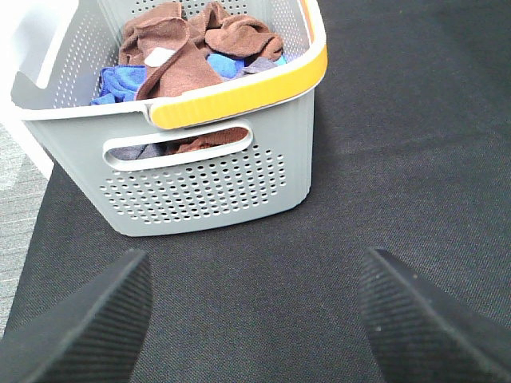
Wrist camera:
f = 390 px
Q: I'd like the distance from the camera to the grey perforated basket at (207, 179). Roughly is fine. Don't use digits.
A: Thirty-five centimetres
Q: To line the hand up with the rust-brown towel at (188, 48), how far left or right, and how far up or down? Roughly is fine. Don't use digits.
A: Left by seven centimetres; up by five centimetres
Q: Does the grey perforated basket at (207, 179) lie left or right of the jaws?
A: Left
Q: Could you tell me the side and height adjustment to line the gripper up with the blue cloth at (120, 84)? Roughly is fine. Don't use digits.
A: Left by sixteen centimetres; up by zero centimetres
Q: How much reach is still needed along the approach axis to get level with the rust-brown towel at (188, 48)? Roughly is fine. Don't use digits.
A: Thirty-nine centimetres
